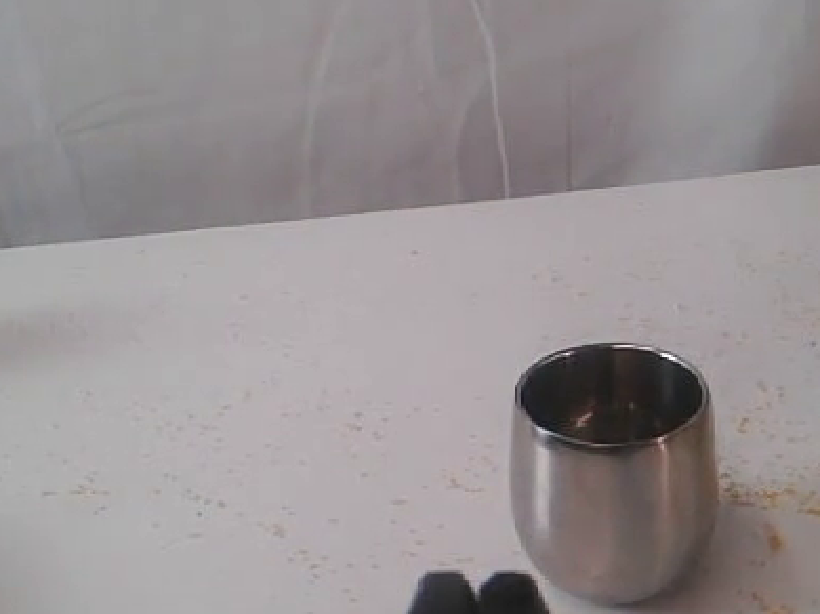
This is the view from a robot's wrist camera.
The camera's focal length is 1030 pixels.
The estimated width of the small steel cup @ (612, 419) is 7.0 centimetres.
